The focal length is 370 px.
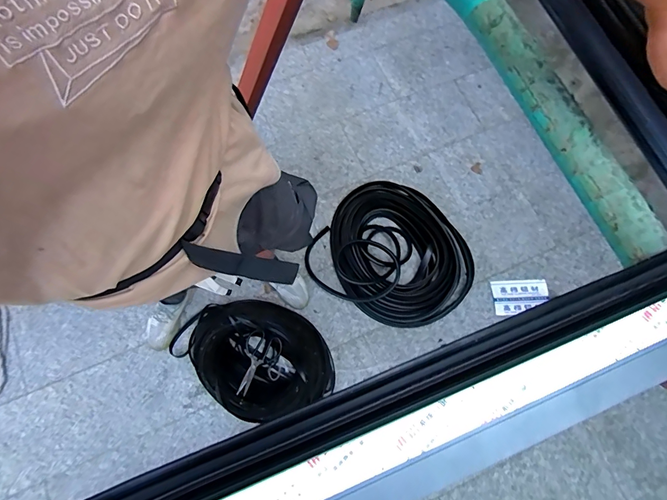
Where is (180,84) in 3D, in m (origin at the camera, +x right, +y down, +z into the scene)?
(-0.108, -0.116, 0.260)

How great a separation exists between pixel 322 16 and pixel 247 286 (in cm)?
133.0

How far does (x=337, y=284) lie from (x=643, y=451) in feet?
4.102

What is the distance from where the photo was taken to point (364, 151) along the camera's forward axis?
5.194 feet

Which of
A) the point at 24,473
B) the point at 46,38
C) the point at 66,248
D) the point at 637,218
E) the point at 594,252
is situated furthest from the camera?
the point at 594,252

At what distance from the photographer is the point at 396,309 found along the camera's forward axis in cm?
138.0

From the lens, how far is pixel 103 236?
316 millimetres

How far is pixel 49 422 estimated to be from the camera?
132.9 centimetres

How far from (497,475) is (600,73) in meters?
1.358

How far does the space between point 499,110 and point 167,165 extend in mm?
1685

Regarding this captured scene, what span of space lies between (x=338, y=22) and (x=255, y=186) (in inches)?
61.89

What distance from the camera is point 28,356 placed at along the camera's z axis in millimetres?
1379

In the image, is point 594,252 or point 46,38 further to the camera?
point 594,252

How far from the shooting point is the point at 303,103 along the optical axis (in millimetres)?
1639

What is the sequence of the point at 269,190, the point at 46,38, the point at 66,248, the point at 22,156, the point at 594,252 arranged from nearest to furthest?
the point at 46,38 → the point at 22,156 → the point at 66,248 → the point at 269,190 → the point at 594,252

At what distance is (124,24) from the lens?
204 millimetres

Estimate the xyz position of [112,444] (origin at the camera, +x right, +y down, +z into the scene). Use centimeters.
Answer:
(-76.6, 67.3, 130.7)

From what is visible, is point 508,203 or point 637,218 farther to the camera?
point 508,203

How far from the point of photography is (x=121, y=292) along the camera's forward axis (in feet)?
1.365

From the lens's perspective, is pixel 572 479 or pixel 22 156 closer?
pixel 22 156

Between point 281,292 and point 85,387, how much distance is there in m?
0.781

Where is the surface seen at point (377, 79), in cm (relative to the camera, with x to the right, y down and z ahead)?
(20.1, -77.1, 166.4)

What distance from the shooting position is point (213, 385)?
48.33 inches
